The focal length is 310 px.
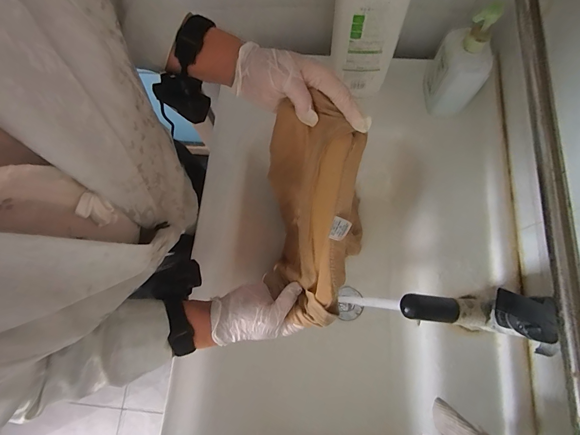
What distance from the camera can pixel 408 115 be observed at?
1.811 ft

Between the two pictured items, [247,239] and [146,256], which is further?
[247,239]

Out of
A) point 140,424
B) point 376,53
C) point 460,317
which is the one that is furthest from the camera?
point 140,424

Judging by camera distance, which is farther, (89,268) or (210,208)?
(210,208)

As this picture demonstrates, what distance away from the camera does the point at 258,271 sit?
532 millimetres

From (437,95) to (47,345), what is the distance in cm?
57.7

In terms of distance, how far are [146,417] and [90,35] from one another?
135.4cm

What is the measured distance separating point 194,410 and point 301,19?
0.70 m

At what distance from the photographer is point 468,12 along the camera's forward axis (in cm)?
51.0

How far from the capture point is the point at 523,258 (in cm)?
44.1

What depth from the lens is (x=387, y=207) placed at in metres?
0.63

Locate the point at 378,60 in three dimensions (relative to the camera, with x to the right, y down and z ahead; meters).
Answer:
(0.136, -0.241, 0.480)

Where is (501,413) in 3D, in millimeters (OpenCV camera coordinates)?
(280, 259, 413)

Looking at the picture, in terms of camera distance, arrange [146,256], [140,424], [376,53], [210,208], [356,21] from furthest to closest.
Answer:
[140,424]
[210,208]
[376,53]
[356,21]
[146,256]

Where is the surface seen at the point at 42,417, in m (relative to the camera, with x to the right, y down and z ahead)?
(-0.915, 0.740, 1.156)

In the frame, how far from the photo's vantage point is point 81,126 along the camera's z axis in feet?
0.69

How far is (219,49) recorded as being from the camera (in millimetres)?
334

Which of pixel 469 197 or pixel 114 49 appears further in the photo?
pixel 469 197

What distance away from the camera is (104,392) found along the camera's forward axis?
1206 millimetres

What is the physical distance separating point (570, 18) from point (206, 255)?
24.34 inches

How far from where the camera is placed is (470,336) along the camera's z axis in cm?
44.5

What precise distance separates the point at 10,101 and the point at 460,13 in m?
0.62

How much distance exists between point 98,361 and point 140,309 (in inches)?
2.45
